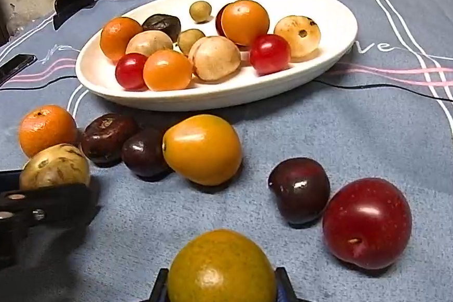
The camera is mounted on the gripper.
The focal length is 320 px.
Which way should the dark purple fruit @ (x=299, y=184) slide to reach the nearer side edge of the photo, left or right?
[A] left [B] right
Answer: B
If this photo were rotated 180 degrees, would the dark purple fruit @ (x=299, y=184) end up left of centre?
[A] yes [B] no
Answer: A
